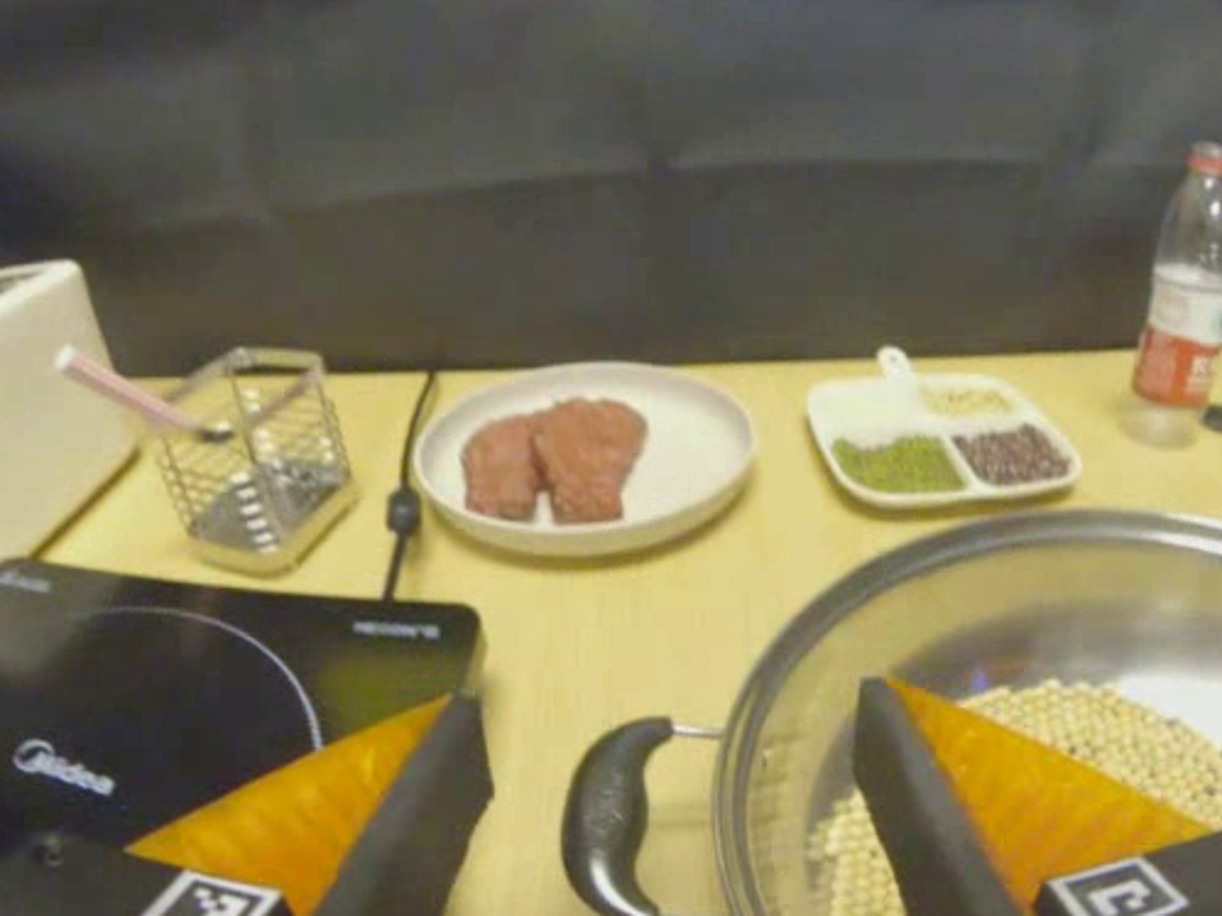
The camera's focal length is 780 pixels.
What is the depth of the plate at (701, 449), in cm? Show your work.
Actual size ≈ 22.4 cm
Opposite edges: (415, 460), (753, 460)
Apparent size = 753 - 415 = 338 px
Distance = focal length · actual size / apparent size = 780 · 22.4 / 338 = 51.7 cm
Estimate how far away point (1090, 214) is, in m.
0.609
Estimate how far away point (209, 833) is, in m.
0.085
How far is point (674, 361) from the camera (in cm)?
68.2
